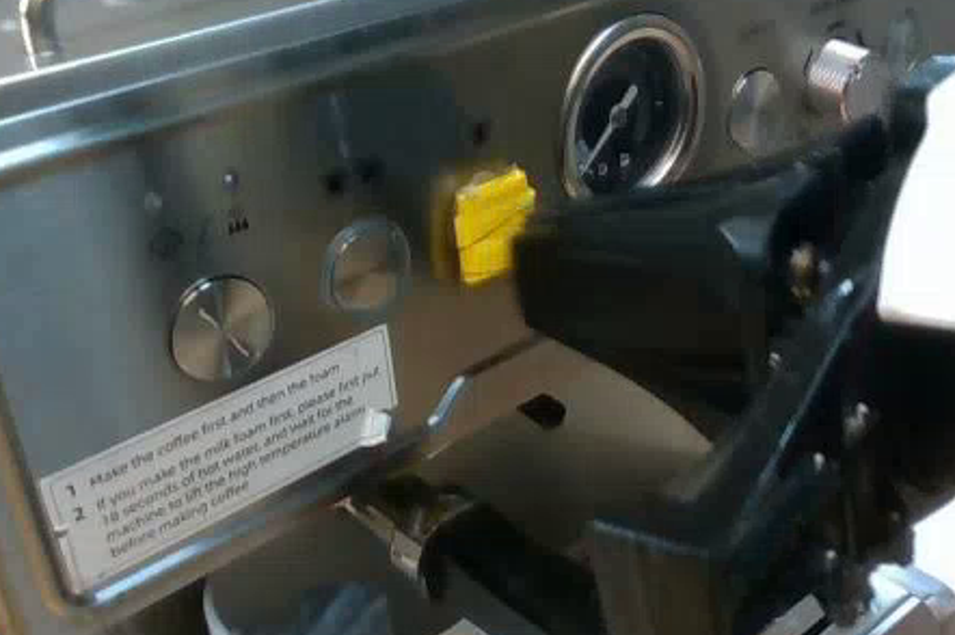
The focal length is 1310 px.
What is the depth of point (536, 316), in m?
0.268
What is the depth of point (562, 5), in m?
0.260
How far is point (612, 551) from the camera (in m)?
0.171
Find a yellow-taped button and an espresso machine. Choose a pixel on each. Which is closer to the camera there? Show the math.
Yellow-taped button: at (491, 206), depth: about 26.0 cm
Espresso machine: at (271, 83), depth: about 21.8 cm
Comparison: 21.8 < 26.0
Closer to the camera: espresso machine
